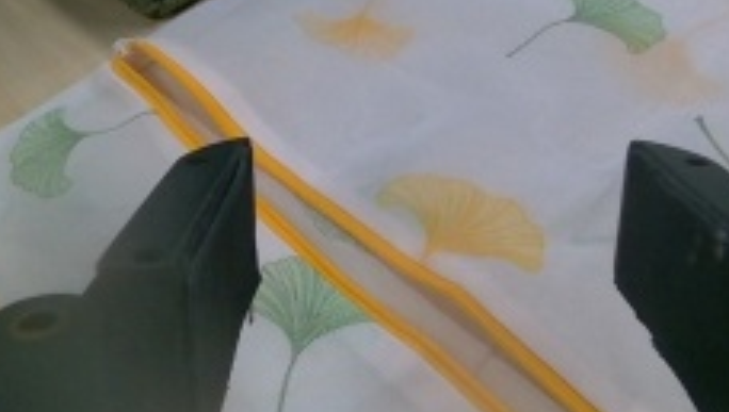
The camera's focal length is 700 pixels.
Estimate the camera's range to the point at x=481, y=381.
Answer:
approx. 179mm
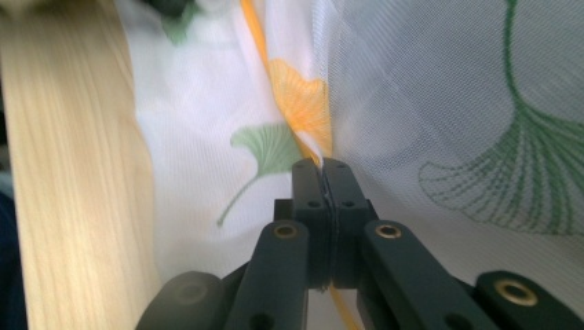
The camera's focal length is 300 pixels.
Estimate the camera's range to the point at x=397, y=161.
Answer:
approx. 133mm
